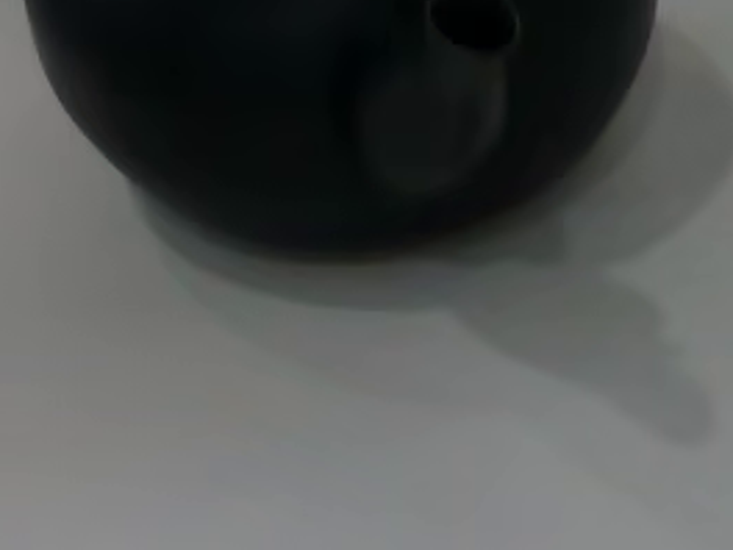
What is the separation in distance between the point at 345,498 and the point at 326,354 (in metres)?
0.040

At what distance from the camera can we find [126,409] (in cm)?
33.6

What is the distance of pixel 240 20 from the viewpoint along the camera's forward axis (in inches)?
12.43

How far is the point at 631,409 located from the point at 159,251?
114 mm

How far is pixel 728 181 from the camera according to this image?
0.370 m

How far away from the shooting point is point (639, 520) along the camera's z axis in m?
0.296

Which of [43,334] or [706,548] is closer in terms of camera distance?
[706,548]

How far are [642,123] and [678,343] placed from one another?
7.8cm

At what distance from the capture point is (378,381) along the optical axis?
0.334 metres

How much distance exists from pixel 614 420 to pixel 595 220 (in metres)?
0.063

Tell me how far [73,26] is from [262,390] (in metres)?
0.079

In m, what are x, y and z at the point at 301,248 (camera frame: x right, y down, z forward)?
(-0.014, -0.006, 0.358)

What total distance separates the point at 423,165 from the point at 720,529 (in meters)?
0.085

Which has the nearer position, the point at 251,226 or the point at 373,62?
the point at 373,62

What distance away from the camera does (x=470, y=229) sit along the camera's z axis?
14.49 inches

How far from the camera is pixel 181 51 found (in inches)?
12.71

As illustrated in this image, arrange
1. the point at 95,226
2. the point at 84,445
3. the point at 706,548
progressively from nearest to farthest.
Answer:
1. the point at 706,548
2. the point at 84,445
3. the point at 95,226

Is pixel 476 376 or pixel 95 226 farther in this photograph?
pixel 95 226

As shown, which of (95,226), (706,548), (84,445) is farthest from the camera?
(95,226)

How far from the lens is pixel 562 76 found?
330 millimetres

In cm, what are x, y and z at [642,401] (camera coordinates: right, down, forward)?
(5.3, 2.4, 32.0)

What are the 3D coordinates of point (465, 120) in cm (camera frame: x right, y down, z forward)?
(1.7, -2.6, 28.9)

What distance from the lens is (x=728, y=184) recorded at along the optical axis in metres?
0.369
